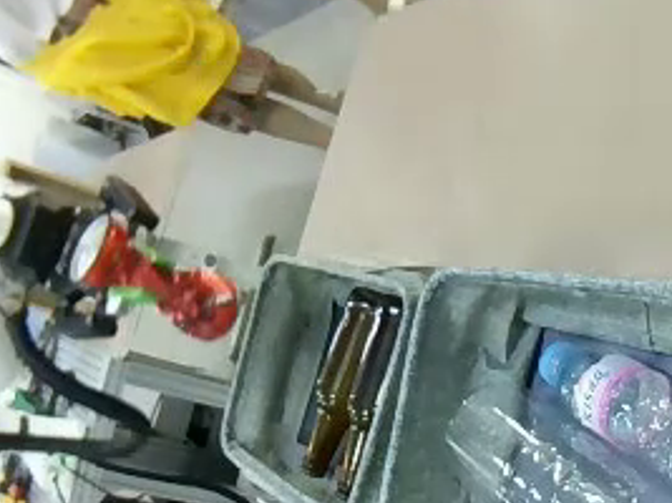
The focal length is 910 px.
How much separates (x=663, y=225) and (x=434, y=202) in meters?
0.304

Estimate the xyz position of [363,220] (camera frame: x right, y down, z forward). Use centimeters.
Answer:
(3.0, -3.5, 100.9)

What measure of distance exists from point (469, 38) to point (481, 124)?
11.9 cm

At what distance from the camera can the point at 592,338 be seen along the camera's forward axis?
0.633 metres

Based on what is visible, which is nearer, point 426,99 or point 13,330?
point 13,330

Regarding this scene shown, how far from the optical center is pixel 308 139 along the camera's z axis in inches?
105.33

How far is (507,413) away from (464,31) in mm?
448

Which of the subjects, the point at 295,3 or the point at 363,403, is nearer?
the point at 363,403

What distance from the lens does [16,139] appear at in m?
5.644

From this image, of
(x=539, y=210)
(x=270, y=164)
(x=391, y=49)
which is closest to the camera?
(x=539, y=210)

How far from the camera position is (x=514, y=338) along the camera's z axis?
2.250 ft

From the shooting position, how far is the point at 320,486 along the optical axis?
86.6 cm

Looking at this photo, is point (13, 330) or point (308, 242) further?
point (308, 242)

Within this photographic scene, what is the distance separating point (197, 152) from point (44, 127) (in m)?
3.767

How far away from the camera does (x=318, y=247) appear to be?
1.089 m

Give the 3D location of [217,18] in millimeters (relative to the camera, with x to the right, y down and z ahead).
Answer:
(-338, -645, 2484)

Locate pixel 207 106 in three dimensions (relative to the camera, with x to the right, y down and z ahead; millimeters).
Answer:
(-361, -401, 2514)

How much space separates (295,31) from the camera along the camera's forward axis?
3905 millimetres

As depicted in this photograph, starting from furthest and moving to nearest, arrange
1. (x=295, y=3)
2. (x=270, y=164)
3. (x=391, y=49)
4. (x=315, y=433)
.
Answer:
(x=295, y=3), (x=270, y=164), (x=391, y=49), (x=315, y=433)

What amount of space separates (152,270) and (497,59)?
0.409m

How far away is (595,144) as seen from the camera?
2.330 feet

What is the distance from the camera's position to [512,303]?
67.3cm

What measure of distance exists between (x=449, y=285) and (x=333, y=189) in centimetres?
45.8
